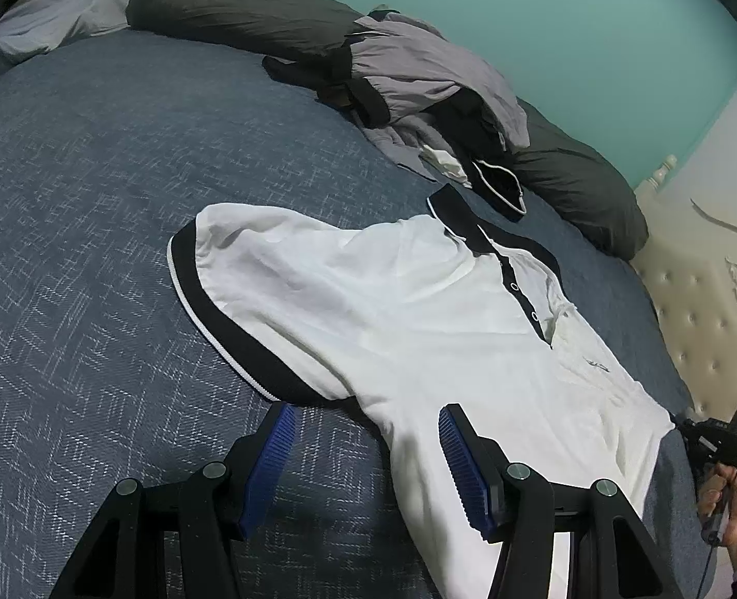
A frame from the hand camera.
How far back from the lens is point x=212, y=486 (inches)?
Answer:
2.5 in
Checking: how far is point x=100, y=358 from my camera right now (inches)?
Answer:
4.4 in
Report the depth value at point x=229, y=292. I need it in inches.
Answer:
6.4 in
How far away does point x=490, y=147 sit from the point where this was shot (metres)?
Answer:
0.536 m
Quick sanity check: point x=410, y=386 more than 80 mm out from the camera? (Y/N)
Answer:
Y
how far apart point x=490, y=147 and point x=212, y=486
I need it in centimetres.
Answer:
64.6 cm
